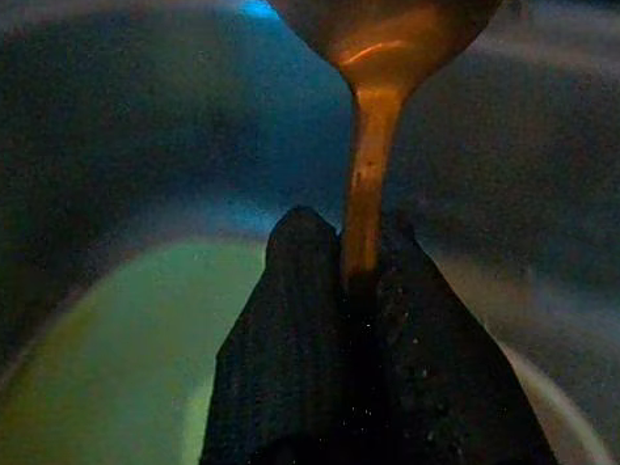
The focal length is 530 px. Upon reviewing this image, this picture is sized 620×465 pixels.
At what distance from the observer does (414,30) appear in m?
0.090

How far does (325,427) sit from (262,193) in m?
0.311

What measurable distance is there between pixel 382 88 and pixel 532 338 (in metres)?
0.303

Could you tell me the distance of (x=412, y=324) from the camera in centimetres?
6.7

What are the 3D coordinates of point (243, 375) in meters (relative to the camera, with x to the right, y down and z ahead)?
(-0.008, 0.017, 0.063)

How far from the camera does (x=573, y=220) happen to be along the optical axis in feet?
1.059

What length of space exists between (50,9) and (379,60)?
25.9 centimetres

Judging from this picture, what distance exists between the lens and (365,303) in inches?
3.05

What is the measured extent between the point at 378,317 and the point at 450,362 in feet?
0.040

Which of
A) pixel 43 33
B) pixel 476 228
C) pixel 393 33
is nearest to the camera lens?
pixel 393 33

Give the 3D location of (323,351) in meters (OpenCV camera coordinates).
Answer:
(0.002, 0.014, 0.063)

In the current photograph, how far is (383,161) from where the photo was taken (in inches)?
3.53

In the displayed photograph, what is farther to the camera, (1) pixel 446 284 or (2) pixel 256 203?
(2) pixel 256 203

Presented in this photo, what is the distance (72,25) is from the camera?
0.272 m

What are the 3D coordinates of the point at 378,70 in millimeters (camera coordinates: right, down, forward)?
(12, -29, 93)

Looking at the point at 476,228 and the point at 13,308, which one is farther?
the point at 476,228

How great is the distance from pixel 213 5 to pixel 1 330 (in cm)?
21.5

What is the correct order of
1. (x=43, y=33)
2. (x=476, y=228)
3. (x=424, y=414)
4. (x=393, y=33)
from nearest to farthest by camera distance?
(x=424, y=414) → (x=393, y=33) → (x=43, y=33) → (x=476, y=228)

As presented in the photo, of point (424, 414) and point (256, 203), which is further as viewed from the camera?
point (256, 203)

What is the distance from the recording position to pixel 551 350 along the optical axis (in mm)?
345

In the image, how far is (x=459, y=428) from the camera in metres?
0.057

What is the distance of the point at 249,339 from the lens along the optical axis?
0.066 metres

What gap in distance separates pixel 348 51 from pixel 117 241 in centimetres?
27.5
